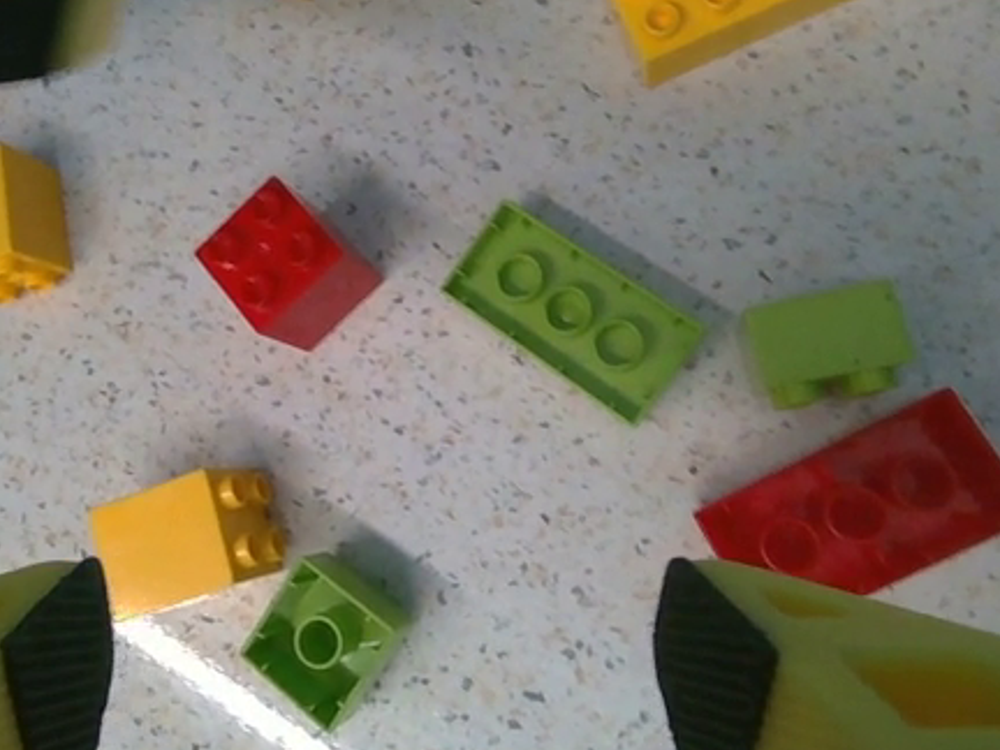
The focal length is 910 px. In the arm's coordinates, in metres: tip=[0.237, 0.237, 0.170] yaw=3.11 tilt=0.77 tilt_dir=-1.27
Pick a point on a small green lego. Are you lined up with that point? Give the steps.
Small green lego: at (327, 640)
Going straight down, the gripper lands at: (561, 545)
Gap right in the picture ≈ -0.060 m
Gap up in the picture ≈ -0.023 m
Picture right, in the arm's axes = (cos(yaw), sin(yaw)) = (cos(3.11), sin(3.11)) = (-1.000, 0.032)
Picture up, in the arm's axes = (-sin(yaw), cos(yaw)) = (-0.032, -1.000)
Move = gap right * picture right + gap up * picture up = -0.060 * (-1.000, 0.032) + (-0.023) * (-0.032, -1.000) = (0.061, 0.021) m
Goal = tip + move = (0.237, 0.237) + (0.061, 0.021) = (0.298, 0.258) m
Distance to move = sqrt(0.061^2 + 0.021^2) = 0.065 m
Lined up (within 0.02 m)? 0.065 >= 0.02, so no
